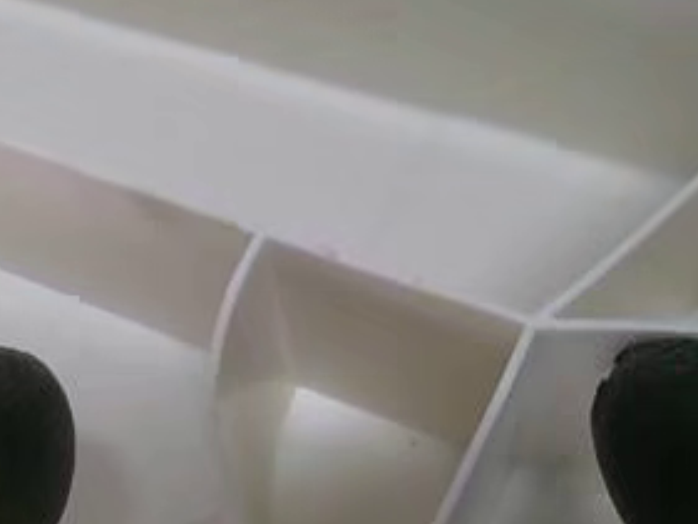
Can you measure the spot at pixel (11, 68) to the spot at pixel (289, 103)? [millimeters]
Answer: 49mm
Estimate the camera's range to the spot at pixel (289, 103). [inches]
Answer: 6.3in
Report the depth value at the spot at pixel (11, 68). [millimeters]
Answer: 169mm
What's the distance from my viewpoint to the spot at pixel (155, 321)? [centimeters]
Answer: 13.2cm
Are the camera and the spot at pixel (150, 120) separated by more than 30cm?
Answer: no
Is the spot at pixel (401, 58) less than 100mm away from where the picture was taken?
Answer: no
